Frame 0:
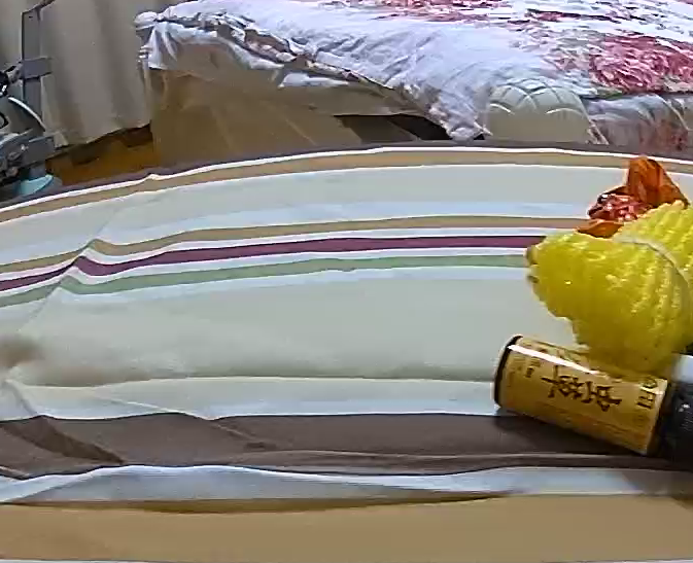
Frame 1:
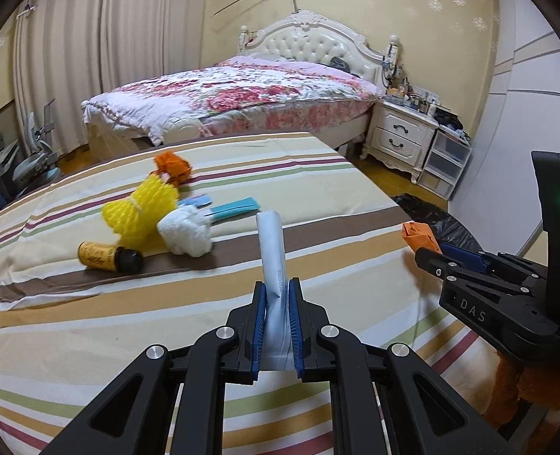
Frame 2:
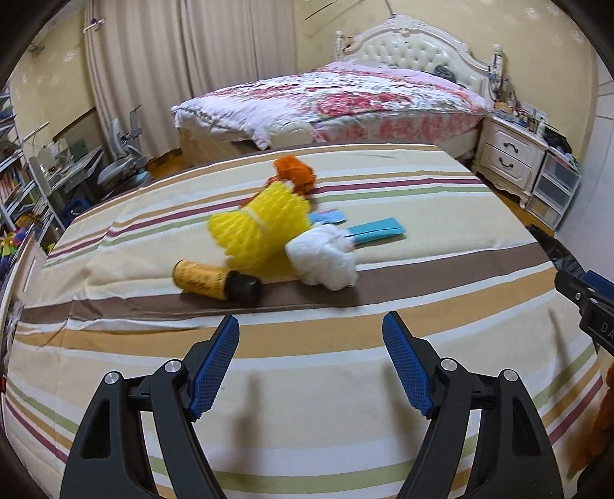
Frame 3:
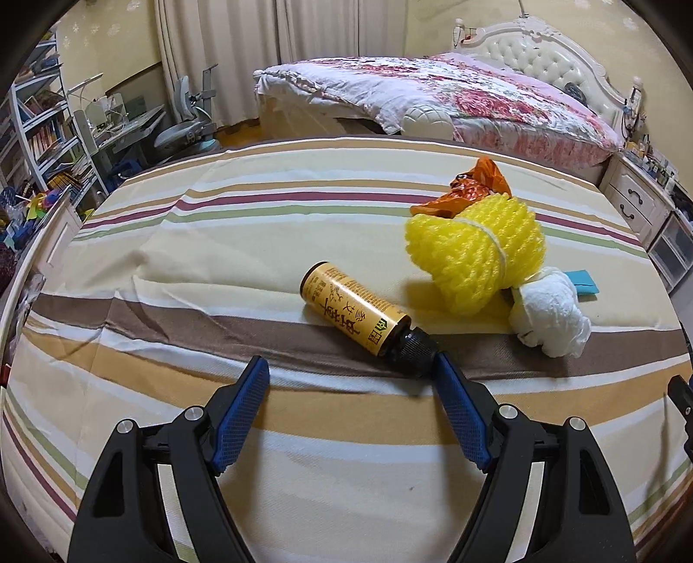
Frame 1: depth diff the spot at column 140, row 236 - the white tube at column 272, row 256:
1.9 inches
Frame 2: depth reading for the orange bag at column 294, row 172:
8.3 inches
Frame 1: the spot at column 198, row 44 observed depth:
87.7 inches
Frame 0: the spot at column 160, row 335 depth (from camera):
9.7 inches
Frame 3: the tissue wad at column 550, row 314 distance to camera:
3.8 inches
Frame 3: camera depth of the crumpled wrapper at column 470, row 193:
6.1 inches
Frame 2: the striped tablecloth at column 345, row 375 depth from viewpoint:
4.9 inches
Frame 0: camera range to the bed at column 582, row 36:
28.5 inches
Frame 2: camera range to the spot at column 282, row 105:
21.0 inches
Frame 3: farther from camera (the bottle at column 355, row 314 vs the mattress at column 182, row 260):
The mattress
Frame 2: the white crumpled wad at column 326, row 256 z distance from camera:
5.6 inches
